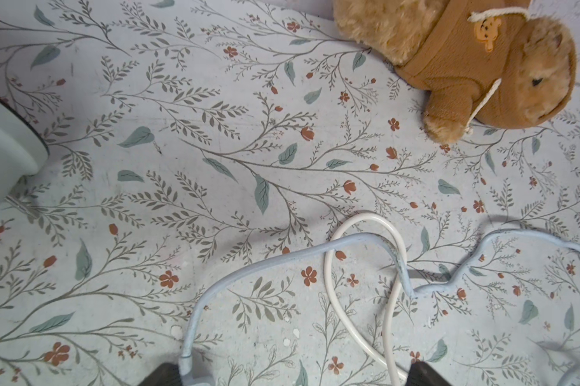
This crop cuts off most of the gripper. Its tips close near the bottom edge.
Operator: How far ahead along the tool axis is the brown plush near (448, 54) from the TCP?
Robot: That'd be 0.274 metres.
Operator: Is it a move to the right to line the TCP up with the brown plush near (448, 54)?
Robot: yes
